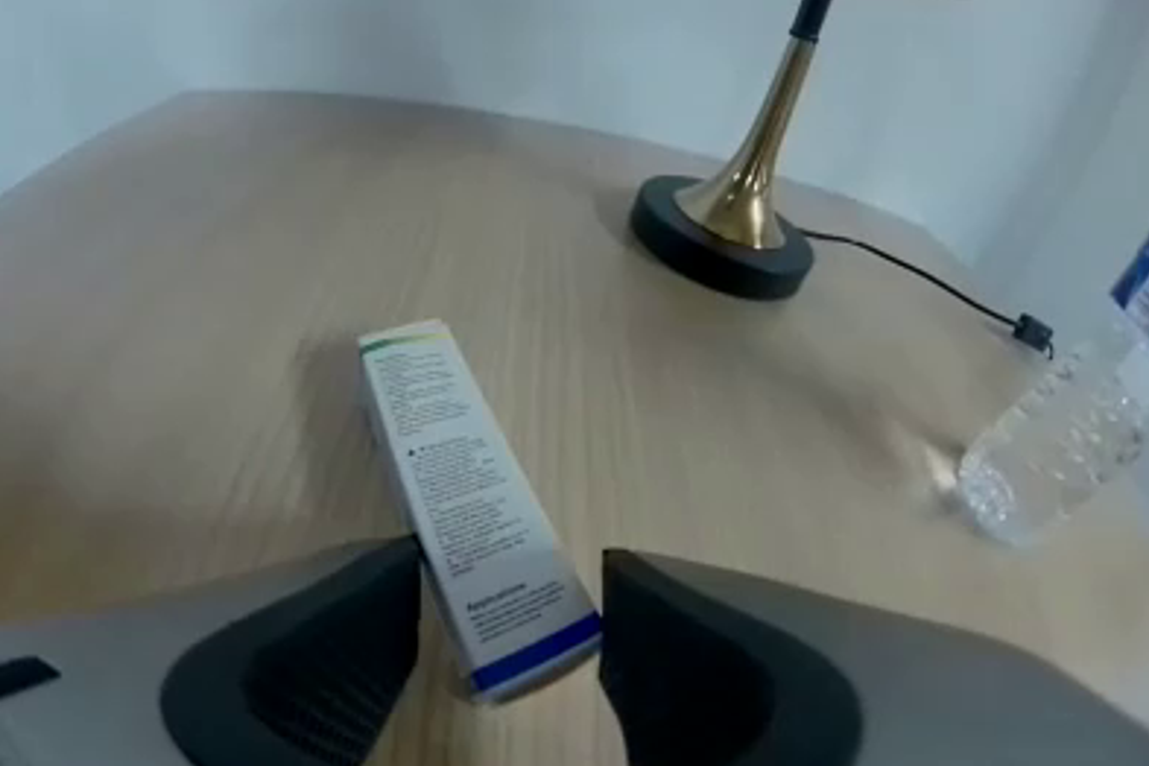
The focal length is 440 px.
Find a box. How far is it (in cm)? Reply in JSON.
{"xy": [466, 483], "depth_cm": 10.8}
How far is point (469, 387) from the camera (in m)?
0.12
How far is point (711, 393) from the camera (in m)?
0.19
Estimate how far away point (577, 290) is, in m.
0.23
